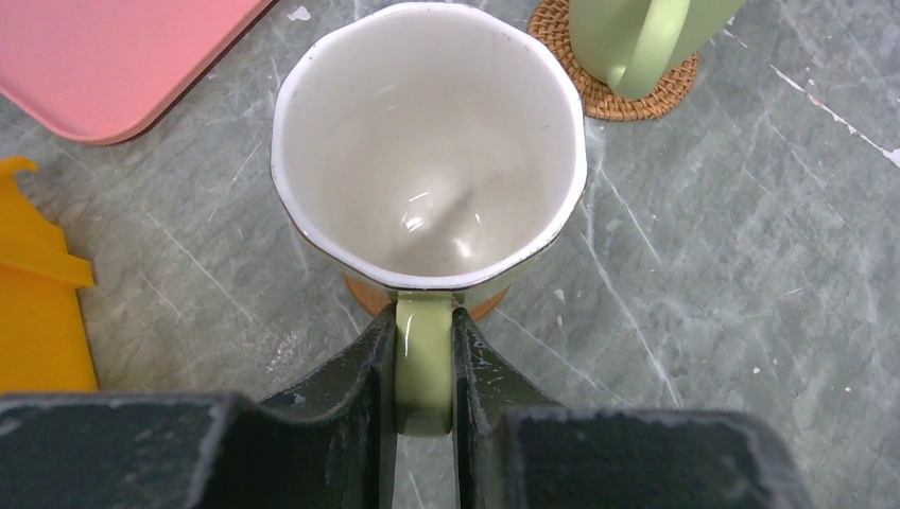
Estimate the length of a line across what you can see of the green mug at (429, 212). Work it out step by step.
Physical size ≈ 7.1 cm
Edge pixels: (336, 259), (583, 135)
Apparent size = √((583 − 336)² + (259 − 135)²) = 276 px
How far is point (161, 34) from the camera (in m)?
0.262
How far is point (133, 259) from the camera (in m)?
0.231
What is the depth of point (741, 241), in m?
0.240
